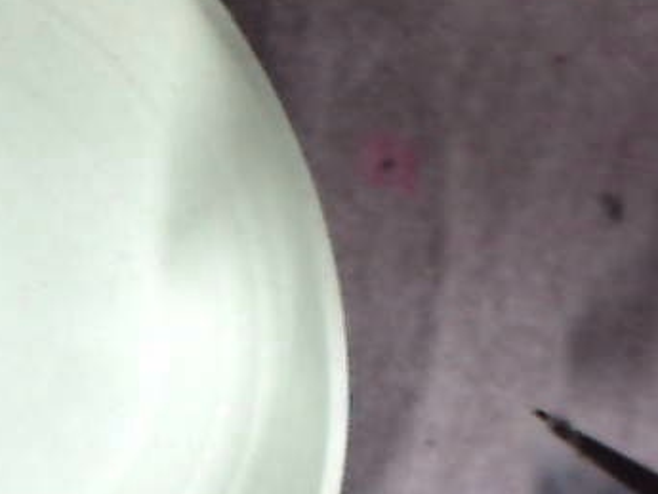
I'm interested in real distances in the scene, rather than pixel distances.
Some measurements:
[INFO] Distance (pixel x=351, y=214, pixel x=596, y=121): 44 millimeters
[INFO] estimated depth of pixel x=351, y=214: 160 millimeters
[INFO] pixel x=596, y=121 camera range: 147 millimeters
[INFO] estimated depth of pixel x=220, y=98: 161 millimeters
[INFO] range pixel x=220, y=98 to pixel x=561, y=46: 60 millimeters
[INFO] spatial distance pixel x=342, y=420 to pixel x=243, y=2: 77 millimeters
